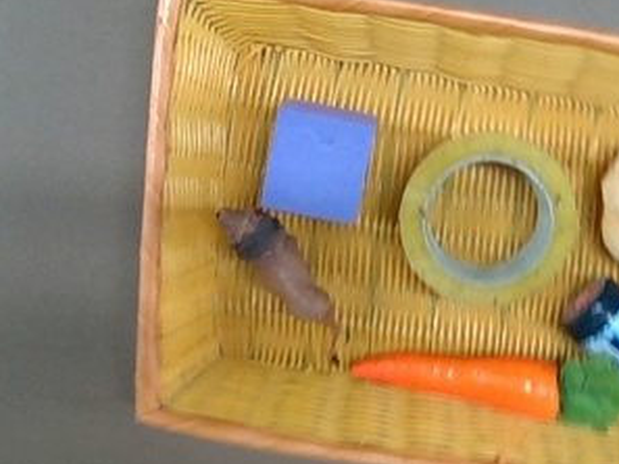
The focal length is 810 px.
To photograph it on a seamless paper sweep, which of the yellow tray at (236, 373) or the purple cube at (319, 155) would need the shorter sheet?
the purple cube

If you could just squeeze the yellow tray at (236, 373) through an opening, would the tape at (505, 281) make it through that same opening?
yes

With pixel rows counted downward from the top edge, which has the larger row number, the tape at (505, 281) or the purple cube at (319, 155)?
the tape

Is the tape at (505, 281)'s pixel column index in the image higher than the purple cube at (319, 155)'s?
yes

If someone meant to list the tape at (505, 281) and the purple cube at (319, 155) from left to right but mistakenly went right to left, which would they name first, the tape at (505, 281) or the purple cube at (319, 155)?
the tape

